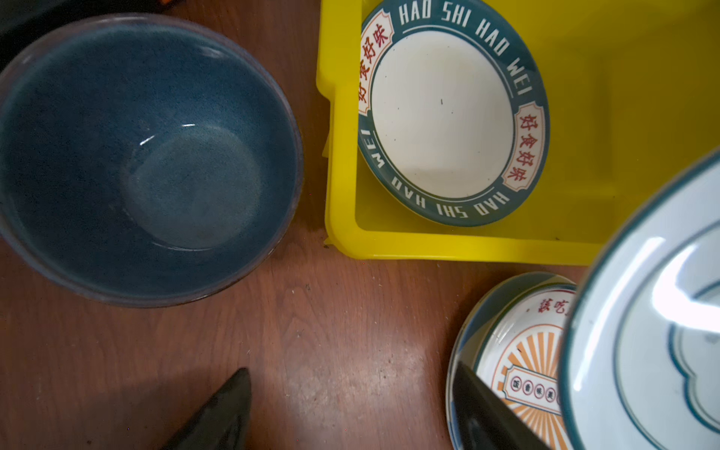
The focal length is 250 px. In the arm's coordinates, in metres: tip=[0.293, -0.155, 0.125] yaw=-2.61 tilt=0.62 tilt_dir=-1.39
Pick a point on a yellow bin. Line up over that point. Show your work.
Yellow bin: pixel (628, 58)
Where the gripper would land: (317, 317)
Error right in the picture ≈ 0.351 m
Error up in the picture ≈ 0.258 m
Picture right, in the arm's axes = (cos(yaw), sin(yaw)) = (cos(-2.61), sin(-2.61)) = (-0.862, -0.507)
Picture up, in the arm's axes = (-sin(yaw), cos(yaw)) = (0.507, -0.862)
Move = error right · picture right + error up · picture up = 0.351 · (-0.862, -0.507) + 0.258 · (0.507, -0.862) = (-0.172, -0.400) m
Goal = tip + move = (0.293, -0.155) + (-0.172, -0.400) = (0.121, -0.555) m
Distance to move = √((-0.172)² + (-0.400)²) = 0.435 m
Already lined up (within 0.02 m)? 0.435 ≥ 0.02, so no
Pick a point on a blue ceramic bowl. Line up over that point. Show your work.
Blue ceramic bowl: pixel (151, 147)
Where the gripper would land: (317, 317)
Error right in the picture ≈ -0.117 m
Error up in the picture ≈ 0.116 m
Picture right, in the arm's axes = (cos(yaw), sin(yaw)) = (cos(-2.61), sin(-2.61)) = (-0.862, -0.507)
Picture up, in the arm's axes = (-sin(yaw), cos(yaw)) = (0.507, -0.862)
Move = error right · picture right + error up · picture up = -0.117 · (-0.862, -0.507) + 0.116 · (0.507, -0.862) = (0.160, -0.041) m
Goal = tip + move = (0.293, -0.155) + (0.160, -0.041) = (0.453, -0.196) m
Distance to move = √(0.160² + (-0.041)²) = 0.165 m
Already lined up (within 0.02 m)? 0.165 ≥ 0.02, so no
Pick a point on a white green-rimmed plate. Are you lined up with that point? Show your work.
White green-rimmed plate: pixel (453, 130)
Where the gripper would land: (317, 317)
Error right in the picture ≈ 0.122 m
Error up in the picture ≈ 0.154 m
Picture right, in the arm's axes = (cos(yaw), sin(yaw)) = (cos(-2.61), sin(-2.61)) = (-0.862, -0.507)
Picture up, in the arm's axes = (-sin(yaw), cos(yaw)) = (0.507, -0.862)
Move = error right · picture right + error up · picture up = 0.122 · (-0.862, -0.507) + 0.154 · (0.507, -0.862) = (-0.027, -0.195) m
Goal = tip + move = (0.293, -0.155) + (-0.027, -0.195) = (0.266, -0.350) m
Distance to move = √((-0.027)² + (-0.195)²) = 0.197 m
Lined up (within 0.02 m)? 0.197 ≥ 0.02, so no
